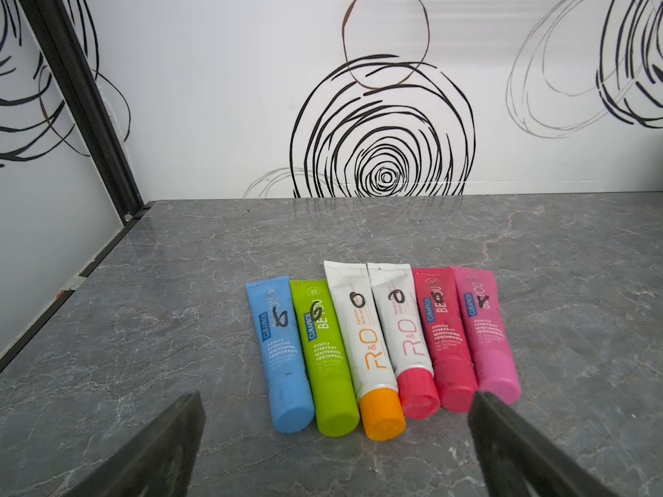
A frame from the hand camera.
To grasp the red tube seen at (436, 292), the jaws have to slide right.
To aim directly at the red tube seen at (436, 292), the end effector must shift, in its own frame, down.
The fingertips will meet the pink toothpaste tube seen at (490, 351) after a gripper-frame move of 118 mm right, 80 mm down and 98 mm forward.
